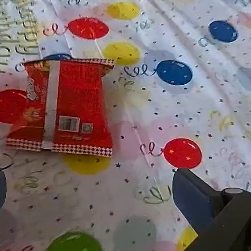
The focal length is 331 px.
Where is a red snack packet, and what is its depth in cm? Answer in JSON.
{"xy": [62, 104], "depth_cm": 32.0}
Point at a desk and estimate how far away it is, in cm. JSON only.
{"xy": [247, 83], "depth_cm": 39.7}
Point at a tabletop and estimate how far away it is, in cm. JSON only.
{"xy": [204, 83], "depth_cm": 38.9}
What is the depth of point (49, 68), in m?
0.34
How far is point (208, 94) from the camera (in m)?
0.38
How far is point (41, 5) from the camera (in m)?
0.44
